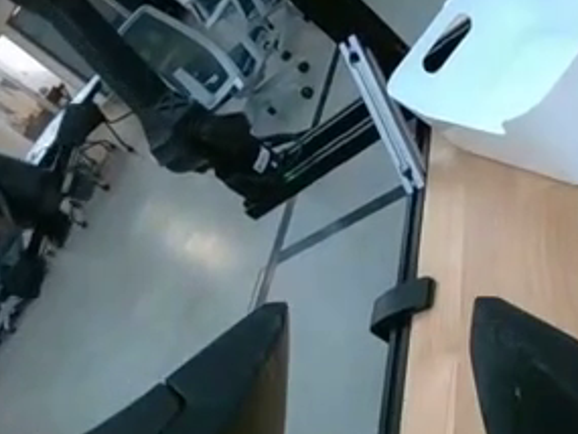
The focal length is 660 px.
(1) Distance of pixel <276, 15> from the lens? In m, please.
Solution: approximately 3.73 meters
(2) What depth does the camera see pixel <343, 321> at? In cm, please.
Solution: approximately 210 centimeters
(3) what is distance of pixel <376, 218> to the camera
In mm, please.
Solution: approximately 2326 millimeters
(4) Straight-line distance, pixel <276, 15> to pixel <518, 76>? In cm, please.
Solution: approximately 338 centimeters
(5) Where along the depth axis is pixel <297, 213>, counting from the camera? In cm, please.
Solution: approximately 286 centimeters
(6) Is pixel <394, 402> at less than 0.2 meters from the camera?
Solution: no
